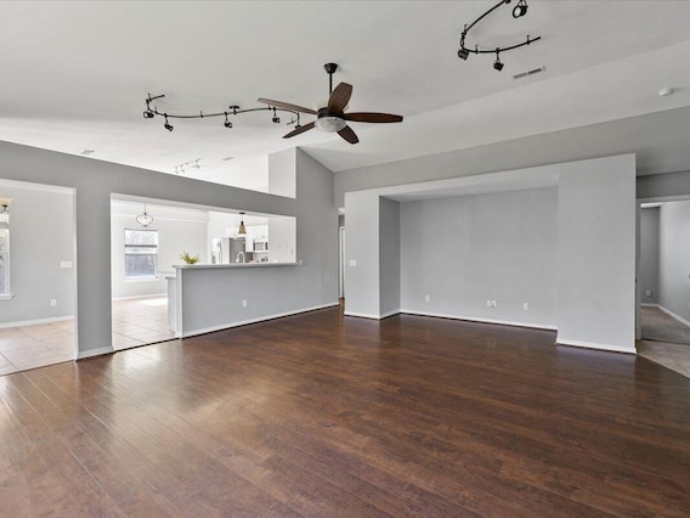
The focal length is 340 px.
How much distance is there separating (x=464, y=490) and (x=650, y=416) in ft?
6.39

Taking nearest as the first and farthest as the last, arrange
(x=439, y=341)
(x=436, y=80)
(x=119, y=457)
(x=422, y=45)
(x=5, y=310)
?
(x=119, y=457) < (x=422, y=45) < (x=436, y=80) < (x=439, y=341) < (x=5, y=310)

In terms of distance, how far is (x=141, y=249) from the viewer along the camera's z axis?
10.5 m

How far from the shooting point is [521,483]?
1.86 meters

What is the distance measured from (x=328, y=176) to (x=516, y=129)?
425 centimetres

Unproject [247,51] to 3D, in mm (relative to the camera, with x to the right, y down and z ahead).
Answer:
(-1000, -2136, 3516)

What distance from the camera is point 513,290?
19.4 feet

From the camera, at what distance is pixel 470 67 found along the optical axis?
388cm

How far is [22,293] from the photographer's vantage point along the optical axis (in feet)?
20.8

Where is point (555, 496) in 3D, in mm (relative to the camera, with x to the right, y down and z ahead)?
(1121, 1260, 1743)

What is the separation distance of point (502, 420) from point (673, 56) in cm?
416

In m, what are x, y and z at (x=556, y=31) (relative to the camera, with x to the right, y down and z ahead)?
(2.06, -2.20, 3.18)

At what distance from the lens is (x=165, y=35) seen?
10.5ft

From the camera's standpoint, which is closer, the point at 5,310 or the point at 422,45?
the point at 422,45

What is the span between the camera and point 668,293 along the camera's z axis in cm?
692

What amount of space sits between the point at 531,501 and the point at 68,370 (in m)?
4.61

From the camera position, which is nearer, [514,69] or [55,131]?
[514,69]

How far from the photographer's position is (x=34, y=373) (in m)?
3.80

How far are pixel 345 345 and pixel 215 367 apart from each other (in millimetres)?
1710

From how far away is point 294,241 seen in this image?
735cm

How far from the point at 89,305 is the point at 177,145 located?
11.0 feet

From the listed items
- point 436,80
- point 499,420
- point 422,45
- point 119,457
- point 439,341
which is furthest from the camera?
point 439,341
